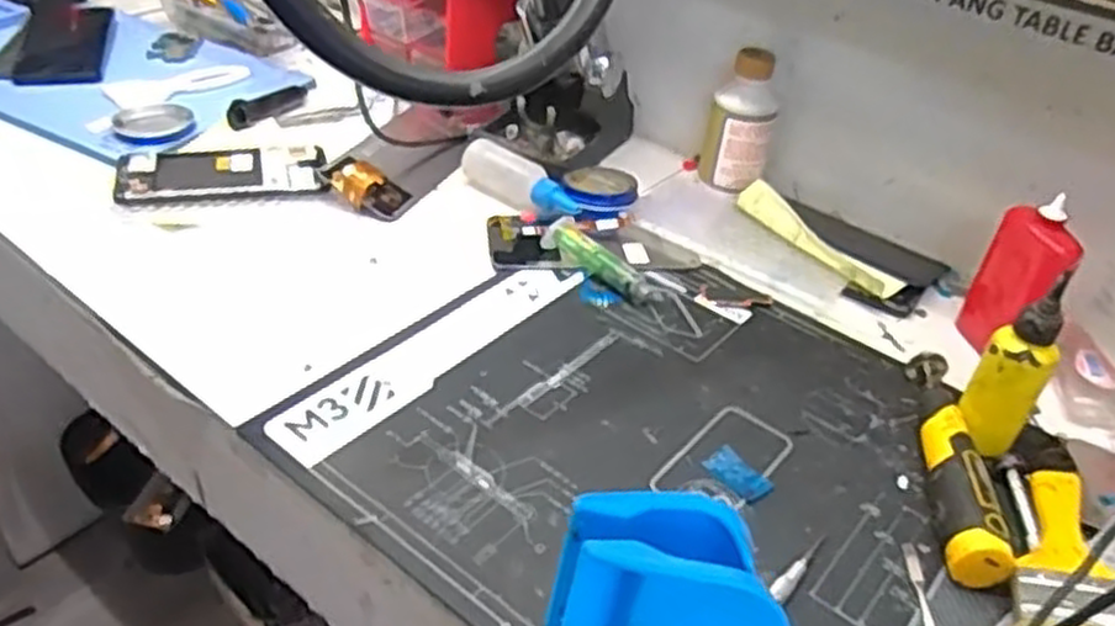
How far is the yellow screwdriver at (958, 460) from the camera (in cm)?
51.1
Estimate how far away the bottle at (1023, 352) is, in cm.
50.1
